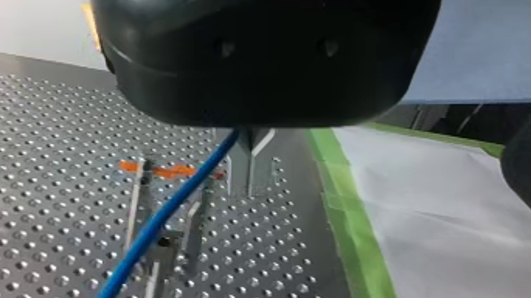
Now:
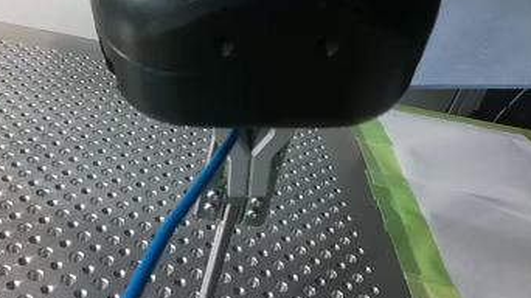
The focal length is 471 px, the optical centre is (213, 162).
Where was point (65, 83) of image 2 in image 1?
[24, 108]
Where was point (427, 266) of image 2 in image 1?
[377, 292]
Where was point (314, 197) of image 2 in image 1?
[270, 224]
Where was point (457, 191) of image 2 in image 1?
[411, 211]
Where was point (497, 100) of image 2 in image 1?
[461, 108]
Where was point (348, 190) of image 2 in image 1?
[304, 215]
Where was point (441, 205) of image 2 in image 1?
[395, 227]
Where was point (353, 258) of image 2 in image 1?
[304, 288]
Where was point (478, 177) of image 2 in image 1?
[434, 195]
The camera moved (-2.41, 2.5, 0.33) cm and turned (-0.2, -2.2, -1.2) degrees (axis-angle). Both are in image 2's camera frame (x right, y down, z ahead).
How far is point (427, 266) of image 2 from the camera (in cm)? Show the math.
Match in image 1: (377, 292)
Lens distortion: small
Corrected for the turn = (377, 292) rotated by (0.2, 2.2, 1.2) degrees = (395, 296)
Shift in x = 395 - 427 = -32 px
Pixels from centre = 395 - 213 = 182 px
Depth = (focal length · move right - pixels from centre · move ahead) / shift = (471 · (-2.41) - 182 · 0.33) / (-32) = (-1135.11 - 60.06) / (-32) = -1195.17 / (-32) = 37.3 cm
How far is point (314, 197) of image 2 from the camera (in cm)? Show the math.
Match in image 1: (270, 224)
Lens distortion: small
Corrected for the turn = (270, 224) rotated by (0.2, 2.2, 1.2) degrees = (287, 224)
Shift in x = 287 - 314 = -27 px
Pixels from centre = 287 - 213 = 74 px
Depth = (focal length · move right - pixels from centre · move ahead) / shift = (471 · (-2.41) - 74 · 0.33) / (-27) = (-1135.11 - 24.42) / (-27) = -1159.53 / (-27) = 42.9 cm
